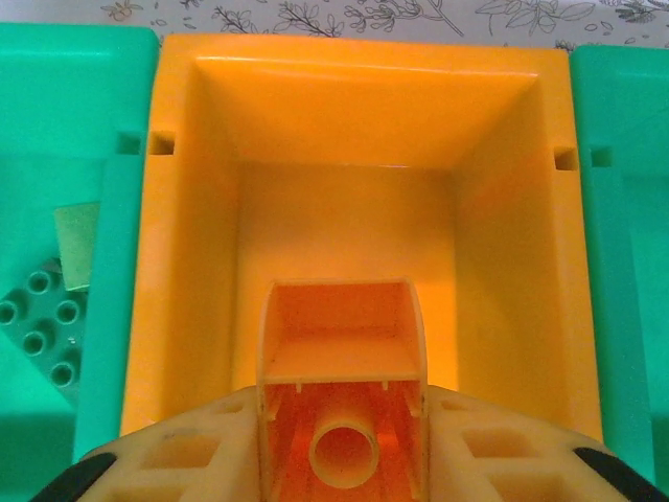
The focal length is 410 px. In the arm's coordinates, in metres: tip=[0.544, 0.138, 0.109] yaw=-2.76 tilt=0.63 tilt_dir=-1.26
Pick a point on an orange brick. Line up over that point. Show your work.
Orange brick: at (340, 356)
Where the gripper would land: (342, 406)
Gap right in the picture: about -0.001 m
Gap up in the picture: about 0.012 m
Picture right, in the arm's axes = (cos(yaw), sin(yaw)) = (cos(-2.76), sin(-2.76)) = (-0.928, -0.372)
Picture up, in the arm's axes = (-sin(yaw), cos(yaw)) = (0.372, -0.928)
Move = gap right * picture right + gap up * picture up = -0.001 * (-0.928, -0.372) + 0.012 * (0.372, -0.928) = (0.005, -0.011) m
Target = tip + move = (0.544, 0.138) + (0.005, -0.011) = (0.549, 0.127) m
Length of the move = sqrt(0.005^2 + (-0.011)^2) = 0.012 m
Lined up before moving (within 0.02 m)? 0.012 < 0.02, so yes
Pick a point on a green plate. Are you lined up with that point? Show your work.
Green plate: at (42, 324)
Where the gripper would land: (342, 406)
Gap right in the picture: about -0.112 m
Gap up in the picture: about 0.021 m
Picture right, in the arm's axes = (cos(yaw), sin(yaw)) = (cos(-2.76), sin(-2.76)) = (-0.928, -0.372)
Picture up, in the arm's axes = (-sin(yaw), cos(yaw)) = (0.372, -0.928)
Move = gap right * picture right + gap up * picture up = -0.112 * (-0.928, -0.372) + 0.021 * (0.372, -0.928) = (0.112, 0.022) m
Target = tip + move = (0.544, 0.138) + (0.112, 0.022) = (0.656, 0.160) m
Length of the move = sqrt(0.112^2 + 0.022^2) = 0.114 m
Lined up (within 0.02 m)? 0.114 >= 0.02, so no
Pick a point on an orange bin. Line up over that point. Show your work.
Orange bin: at (355, 63)
Where the gripper would land: (342, 406)
Gap right in the picture: about 0.006 m
Gap up in the picture: about 0.092 m
Picture right, in the arm's axes = (cos(yaw), sin(yaw)) = (cos(-2.76), sin(-2.76)) = (-0.928, -0.372)
Picture up, in the arm's axes = (-sin(yaw), cos(yaw)) = (0.372, -0.928)
Move = gap right * picture right + gap up * picture up = 0.006 * (-0.928, -0.372) + 0.092 * (0.372, -0.928) = (0.029, -0.088) m
Target = tip + move = (0.544, 0.138) + (0.029, -0.088) = (0.573, 0.050) m
Length of the move = sqrt(0.029^2 + (-0.088)^2) = 0.093 m
Lined up before moving (within 0.02 m)? 0.093 >= 0.02, so no
